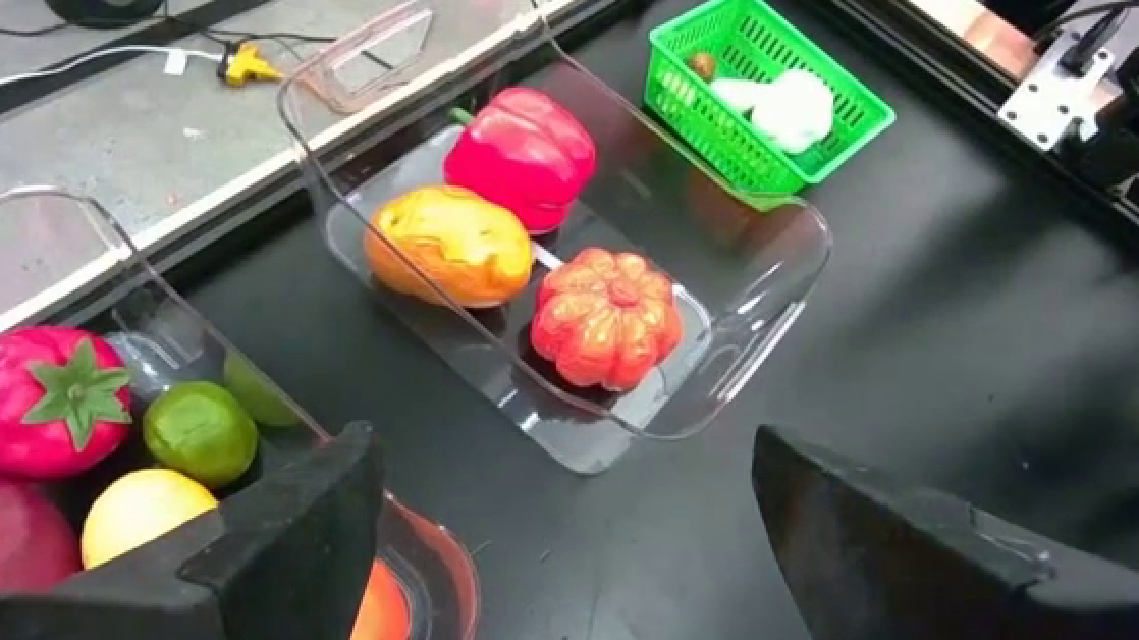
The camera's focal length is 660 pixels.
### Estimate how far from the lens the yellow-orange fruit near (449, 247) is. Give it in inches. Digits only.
13.6

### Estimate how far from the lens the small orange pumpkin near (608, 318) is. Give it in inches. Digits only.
13.4

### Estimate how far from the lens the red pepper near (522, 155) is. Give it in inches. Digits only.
14.4

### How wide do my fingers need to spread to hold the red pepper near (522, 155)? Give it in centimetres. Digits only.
7.3

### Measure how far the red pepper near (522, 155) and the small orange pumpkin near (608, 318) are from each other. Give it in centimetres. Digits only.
10.5

